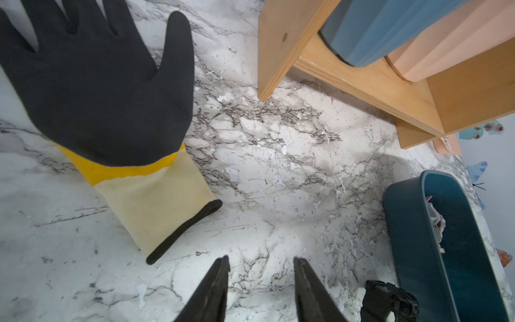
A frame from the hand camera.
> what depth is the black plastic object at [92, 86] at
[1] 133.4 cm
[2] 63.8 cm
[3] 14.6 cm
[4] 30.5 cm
[3]
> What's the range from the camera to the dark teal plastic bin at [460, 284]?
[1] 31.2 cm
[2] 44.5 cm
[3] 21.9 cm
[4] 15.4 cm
[1]
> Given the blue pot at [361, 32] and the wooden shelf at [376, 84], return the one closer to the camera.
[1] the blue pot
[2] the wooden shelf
[1]
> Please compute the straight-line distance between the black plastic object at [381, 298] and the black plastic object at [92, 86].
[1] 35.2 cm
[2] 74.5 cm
[1]
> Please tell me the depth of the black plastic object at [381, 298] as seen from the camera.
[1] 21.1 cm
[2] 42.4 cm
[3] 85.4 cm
[1]
